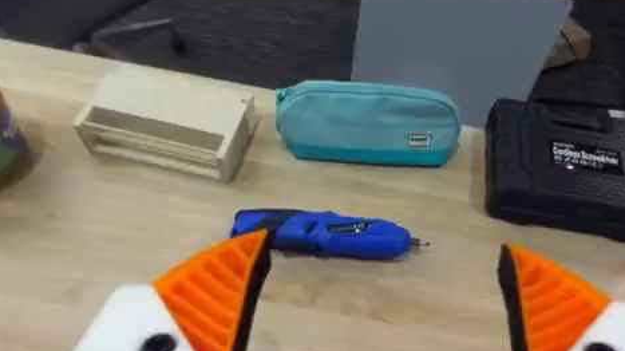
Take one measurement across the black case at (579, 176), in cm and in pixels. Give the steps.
True size ≈ 15.3 cm
Endpoints: (574, 231), (586, 117)
Size in the image = √((586 - 574)² + (231 - 117)²) = 115 px
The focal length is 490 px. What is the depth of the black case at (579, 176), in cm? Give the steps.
Distance = focal length × true size / size in the image = 490 × 15.3 / 115 = 65.2 cm
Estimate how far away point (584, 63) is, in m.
2.20
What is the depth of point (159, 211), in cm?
59.2
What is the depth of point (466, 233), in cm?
61.3
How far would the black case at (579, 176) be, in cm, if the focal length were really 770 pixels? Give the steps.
Distance = focal length × true size / size in the image = 770 × 15.3 / 115 = 102.4 cm
